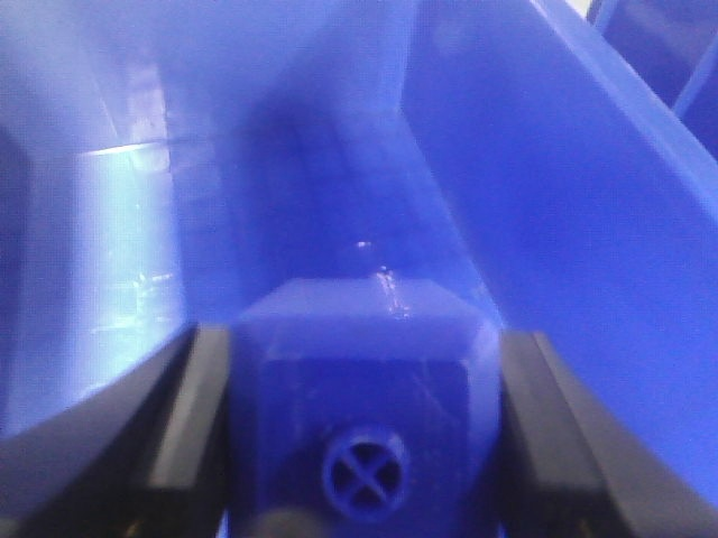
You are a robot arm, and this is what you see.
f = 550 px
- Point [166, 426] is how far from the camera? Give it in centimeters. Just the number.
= 8.3
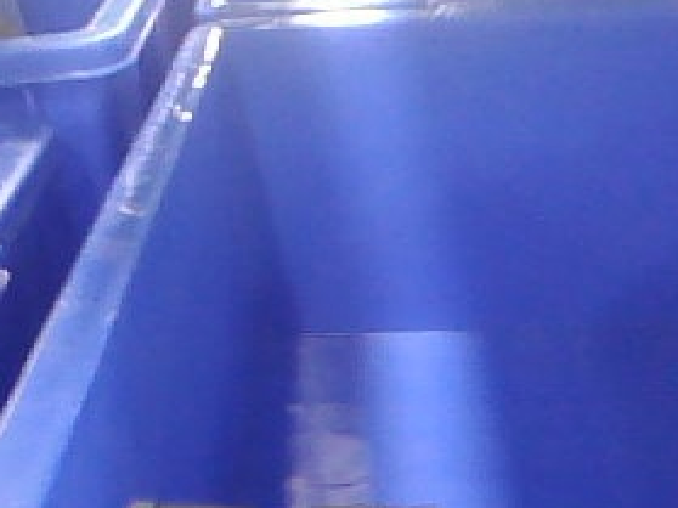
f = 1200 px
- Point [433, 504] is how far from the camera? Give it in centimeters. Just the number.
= 50.8
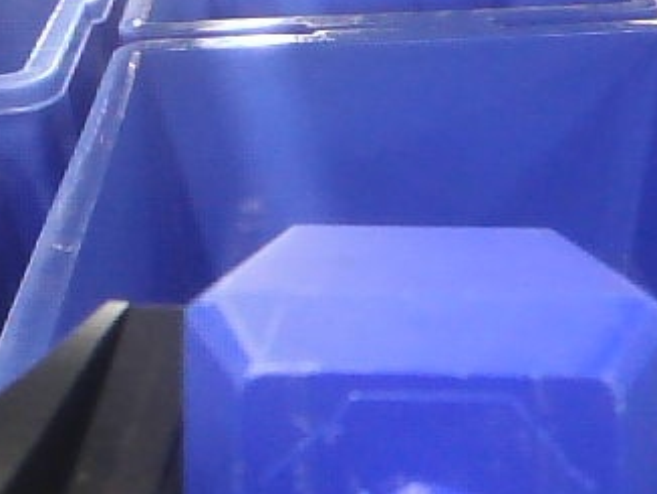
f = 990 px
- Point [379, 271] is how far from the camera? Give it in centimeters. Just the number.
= 9.6
